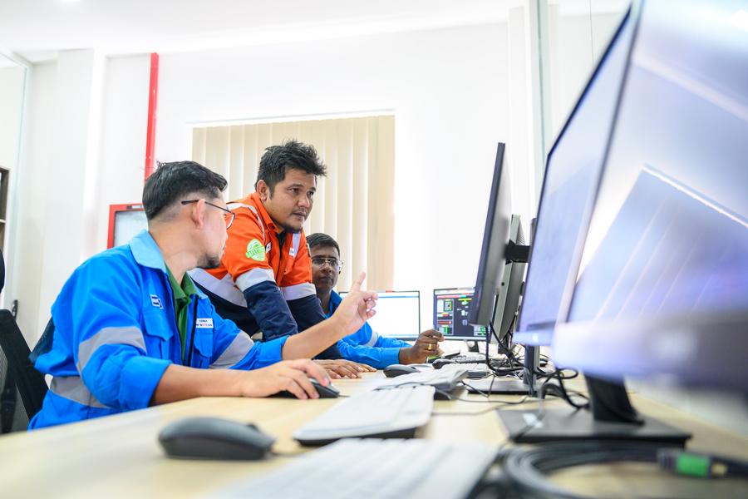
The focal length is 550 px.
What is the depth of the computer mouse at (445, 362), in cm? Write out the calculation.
Edges: (433, 367), (453, 360)
Real size ≈ 7.9 cm
Size in the image = √((453 − 433)² + (367 − 360)²) = 21 px
Depth = focal length × real size ÷ size in the image = 550 × 7.9 ÷ 21 = 206.9 cm
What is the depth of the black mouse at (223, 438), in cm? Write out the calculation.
Edges: (157, 436), (274, 441)
Real size ≈ 11.9 cm
Size in the image = √((274 − 157)² + (441 − 436)²) = 117 px
Depth = focal length × real size ÷ size in the image = 550 × 11.9 ÷ 117 = 55.9 cm
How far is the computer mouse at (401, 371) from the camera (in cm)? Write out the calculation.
Edges: (384, 373), (414, 366)
Real size ≈ 8.8 cm
Size in the image = √((414 − 384)² + (373 − 366)²) = 31 px
Depth = focal length × real size ÷ size in the image = 550 × 8.8 ÷ 31 = 156.1 cm
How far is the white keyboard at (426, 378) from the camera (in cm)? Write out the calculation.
Edges: (374, 388), (467, 369)
Real size ≈ 20.1 cm
Size in the image = √((467 − 374)² + (388 − 369)²) = 95 px
Depth = focal length × real size ÷ size in the image = 550 × 20.1 ÷ 95 = 116.4 cm
